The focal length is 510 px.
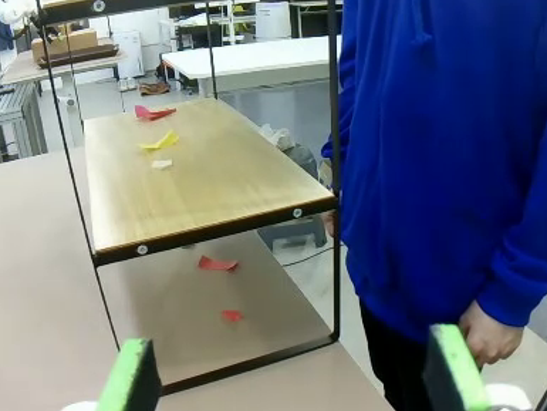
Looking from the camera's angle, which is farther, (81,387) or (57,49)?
(57,49)

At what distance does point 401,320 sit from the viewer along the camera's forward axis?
0.626 meters

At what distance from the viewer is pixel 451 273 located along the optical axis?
0.533 meters

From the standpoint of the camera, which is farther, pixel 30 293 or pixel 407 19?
pixel 30 293

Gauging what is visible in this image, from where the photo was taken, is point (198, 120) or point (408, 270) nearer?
point (408, 270)

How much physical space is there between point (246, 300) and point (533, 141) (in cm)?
35.0

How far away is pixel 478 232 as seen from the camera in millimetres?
495

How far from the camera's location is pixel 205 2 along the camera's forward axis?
0.320 meters

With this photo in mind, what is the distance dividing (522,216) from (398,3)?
247 mm

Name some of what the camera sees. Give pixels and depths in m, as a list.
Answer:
- shelf [199,177]: 0.484 m
- blue hoodie [497,87]: 0.415 m

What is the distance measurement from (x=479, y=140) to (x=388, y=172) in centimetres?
11.6

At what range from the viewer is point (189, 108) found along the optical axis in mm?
718

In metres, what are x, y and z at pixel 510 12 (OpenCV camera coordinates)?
(0.201, -0.163, 0.379)

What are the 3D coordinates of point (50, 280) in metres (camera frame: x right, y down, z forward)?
(-0.293, 0.100, 0.623)

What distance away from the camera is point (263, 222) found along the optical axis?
411 mm

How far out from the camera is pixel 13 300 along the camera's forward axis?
585mm

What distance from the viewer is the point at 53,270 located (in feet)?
2.113

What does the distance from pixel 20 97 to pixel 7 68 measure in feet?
1.057
